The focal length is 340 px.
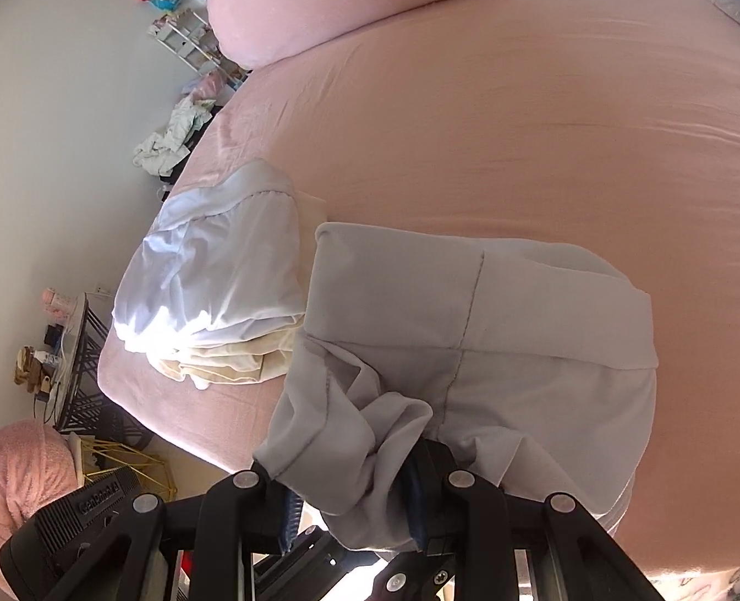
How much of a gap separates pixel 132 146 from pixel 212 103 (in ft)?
1.755

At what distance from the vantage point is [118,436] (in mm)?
1091

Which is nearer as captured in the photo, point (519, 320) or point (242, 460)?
point (519, 320)

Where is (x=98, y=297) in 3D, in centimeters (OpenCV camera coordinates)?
(-139.9, -4.2, 134.5)

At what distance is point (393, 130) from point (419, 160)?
3.25 inches

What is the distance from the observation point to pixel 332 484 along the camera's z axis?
82 mm

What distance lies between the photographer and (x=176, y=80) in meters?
1.651

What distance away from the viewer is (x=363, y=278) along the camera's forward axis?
0.389 ft

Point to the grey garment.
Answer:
(511, 340)

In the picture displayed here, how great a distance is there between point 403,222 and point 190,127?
69.14 inches

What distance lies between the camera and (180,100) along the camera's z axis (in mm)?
1681

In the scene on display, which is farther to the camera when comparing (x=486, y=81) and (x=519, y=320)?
(x=486, y=81)

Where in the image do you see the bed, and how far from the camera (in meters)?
(549, 109), 0.286 meters

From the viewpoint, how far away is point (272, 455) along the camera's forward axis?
8.3 cm

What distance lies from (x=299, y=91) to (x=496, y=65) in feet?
1.401

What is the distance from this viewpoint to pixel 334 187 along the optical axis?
0.396 metres

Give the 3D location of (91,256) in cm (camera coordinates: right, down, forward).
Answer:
(-143.3, -25.9, 131.0)

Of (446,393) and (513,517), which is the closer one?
(513,517)

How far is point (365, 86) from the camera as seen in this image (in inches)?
19.13
